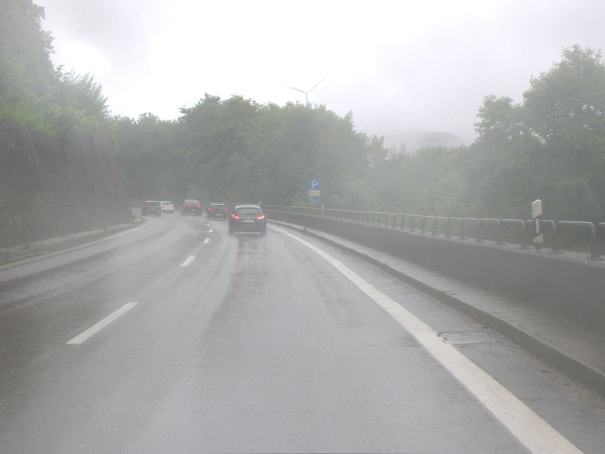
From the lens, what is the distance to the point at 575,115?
6184 centimetres

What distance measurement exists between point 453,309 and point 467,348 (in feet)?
16.7

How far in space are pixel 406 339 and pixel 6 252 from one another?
2066cm

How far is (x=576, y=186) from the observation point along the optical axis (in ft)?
193

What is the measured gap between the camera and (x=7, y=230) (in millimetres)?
37018

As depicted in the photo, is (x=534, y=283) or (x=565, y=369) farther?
(x=534, y=283)

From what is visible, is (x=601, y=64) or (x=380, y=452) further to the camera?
(x=601, y=64)

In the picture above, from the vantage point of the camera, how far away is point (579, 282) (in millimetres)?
14049

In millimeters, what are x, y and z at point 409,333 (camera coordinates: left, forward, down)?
(-1293, 15619, 1277)

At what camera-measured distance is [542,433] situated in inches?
341

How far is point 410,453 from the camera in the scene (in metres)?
7.96

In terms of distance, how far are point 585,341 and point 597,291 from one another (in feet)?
2.18

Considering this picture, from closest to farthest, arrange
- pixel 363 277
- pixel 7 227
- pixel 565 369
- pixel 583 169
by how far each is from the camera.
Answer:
pixel 565 369, pixel 363 277, pixel 7 227, pixel 583 169

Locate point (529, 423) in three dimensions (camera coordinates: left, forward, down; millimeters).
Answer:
(-1593, 9076, 1365)

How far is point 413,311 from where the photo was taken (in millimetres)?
18322

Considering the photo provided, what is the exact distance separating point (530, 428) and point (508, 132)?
2144 inches

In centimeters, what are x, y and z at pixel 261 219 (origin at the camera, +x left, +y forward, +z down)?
(195, 6093, -35)

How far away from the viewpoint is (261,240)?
60.8m

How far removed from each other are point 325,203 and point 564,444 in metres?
65.4

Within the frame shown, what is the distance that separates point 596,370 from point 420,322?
6.30m

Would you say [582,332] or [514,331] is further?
[514,331]

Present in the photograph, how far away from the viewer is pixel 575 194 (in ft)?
200

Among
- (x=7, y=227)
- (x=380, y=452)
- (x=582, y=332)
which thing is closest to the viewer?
(x=380, y=452)
